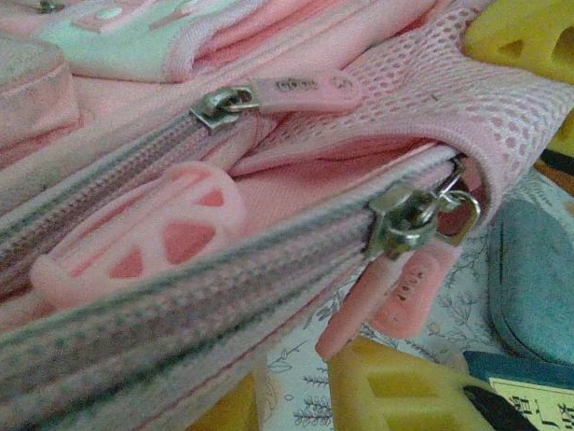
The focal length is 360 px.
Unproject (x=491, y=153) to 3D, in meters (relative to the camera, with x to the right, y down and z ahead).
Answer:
(0.036, -0.011, 0.064)

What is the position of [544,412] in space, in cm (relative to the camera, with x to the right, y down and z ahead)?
(14.6, 11.2, 20.1)

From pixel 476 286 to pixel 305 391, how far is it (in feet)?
0.556

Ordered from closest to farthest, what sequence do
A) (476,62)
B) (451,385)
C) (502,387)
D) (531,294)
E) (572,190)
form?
(451,385)
(476,62)
(502,387)
(531,294)
(572,190)

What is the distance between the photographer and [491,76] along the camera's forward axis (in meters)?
0.084

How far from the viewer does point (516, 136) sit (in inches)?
2.66

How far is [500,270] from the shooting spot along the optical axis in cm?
27.4

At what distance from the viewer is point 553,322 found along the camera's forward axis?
235 millimetres

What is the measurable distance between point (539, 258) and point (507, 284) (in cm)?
3.9

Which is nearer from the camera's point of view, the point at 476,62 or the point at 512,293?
the point at 476,62

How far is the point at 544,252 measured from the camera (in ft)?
0.910

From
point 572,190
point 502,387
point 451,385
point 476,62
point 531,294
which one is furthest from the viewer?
point 572,190

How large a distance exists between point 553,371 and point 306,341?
15.4cm

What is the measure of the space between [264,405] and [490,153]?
16.6 cm

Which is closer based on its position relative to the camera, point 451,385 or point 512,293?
point 451,385

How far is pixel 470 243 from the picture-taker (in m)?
0.312

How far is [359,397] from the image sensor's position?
0.062m

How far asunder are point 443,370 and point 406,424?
0.016 m

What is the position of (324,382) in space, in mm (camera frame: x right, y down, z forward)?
(21, 92, 198)

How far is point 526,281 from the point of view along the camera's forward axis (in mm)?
251

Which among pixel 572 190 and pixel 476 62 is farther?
pixel 572 190

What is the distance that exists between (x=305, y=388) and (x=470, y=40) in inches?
6.88

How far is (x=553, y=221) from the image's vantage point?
1.043 feet
